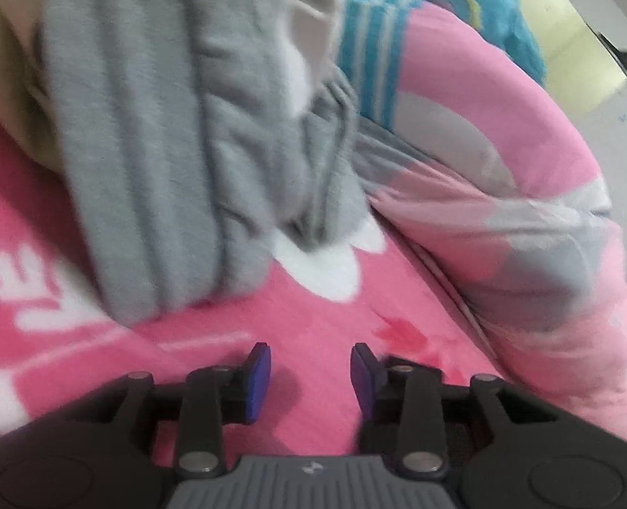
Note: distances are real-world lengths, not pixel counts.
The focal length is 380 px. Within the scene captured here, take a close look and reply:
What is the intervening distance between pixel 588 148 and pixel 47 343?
538 millimetres

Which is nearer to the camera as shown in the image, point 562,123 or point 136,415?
point 136,415

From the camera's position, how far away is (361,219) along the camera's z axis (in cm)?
33.5

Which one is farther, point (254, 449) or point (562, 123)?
point (562, 123)

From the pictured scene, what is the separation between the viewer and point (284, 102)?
0.127 meters

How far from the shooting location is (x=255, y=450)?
5.21 inches

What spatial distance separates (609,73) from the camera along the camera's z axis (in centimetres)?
133.3

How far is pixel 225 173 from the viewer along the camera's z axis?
122mm

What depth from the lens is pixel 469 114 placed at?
1.156 feet

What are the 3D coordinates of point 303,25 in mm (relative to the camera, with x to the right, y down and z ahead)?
(-4, -86, 124)

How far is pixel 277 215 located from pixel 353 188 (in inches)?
6.46

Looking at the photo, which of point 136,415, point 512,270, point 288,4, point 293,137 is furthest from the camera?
point 512,270

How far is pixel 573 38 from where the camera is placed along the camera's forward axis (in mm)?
1354

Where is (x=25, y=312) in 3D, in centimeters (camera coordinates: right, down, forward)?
(-9.2, 1.8, 9.5)

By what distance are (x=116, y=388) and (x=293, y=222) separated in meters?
0.195

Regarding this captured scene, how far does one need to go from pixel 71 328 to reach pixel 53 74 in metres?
0.081

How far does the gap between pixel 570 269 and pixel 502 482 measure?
390 mm

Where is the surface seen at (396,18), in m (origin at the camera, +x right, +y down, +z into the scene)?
(0.086, -0.244, 0.331)

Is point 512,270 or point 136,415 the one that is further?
point 512,270

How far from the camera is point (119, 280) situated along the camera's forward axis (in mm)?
114

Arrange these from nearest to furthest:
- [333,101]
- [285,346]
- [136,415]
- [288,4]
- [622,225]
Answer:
1. [136,415]
2. [288,4]
3. [285,346]
4. [333,101]
5. [622,225]

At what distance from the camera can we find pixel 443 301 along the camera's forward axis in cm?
40.8

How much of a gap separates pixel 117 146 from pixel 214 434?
85mm
